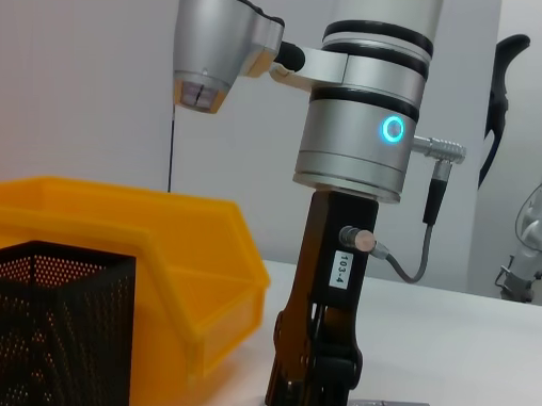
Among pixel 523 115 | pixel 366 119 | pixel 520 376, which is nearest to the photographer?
pixel 366 119

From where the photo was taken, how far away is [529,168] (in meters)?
2.402

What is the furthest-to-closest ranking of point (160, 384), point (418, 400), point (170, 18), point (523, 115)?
point (523, 115) > point (170, 18) > point (418, 400) > point (160, 384)

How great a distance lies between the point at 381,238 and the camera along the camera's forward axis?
32.84 inches

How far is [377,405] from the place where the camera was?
434 millimetres

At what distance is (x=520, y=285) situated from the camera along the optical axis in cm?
193.0

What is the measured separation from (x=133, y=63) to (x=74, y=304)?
569 mm

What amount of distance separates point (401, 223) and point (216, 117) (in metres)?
0.278

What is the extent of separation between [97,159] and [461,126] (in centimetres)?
47.2

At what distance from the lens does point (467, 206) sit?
0.808m

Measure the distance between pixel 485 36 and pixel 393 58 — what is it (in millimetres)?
516

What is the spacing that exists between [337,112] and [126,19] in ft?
1.908

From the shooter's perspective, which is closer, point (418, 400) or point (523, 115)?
point (418, 400)

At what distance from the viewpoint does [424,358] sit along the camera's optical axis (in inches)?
21.62

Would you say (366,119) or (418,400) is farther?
(418,400)

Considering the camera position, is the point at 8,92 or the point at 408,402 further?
the point at 8,92

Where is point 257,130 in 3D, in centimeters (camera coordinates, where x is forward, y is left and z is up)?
(84.9, 1.7, 9.5)

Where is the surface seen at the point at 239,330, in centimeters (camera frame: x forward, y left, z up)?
(47.8, 2.3, -9.4)

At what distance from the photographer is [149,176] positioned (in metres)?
0.858

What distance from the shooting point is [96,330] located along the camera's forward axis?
34.3cm

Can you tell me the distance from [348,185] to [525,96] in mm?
2265

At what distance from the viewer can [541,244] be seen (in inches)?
72.21

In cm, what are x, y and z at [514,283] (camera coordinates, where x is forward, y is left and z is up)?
(194.0, -72.4, -24.1)
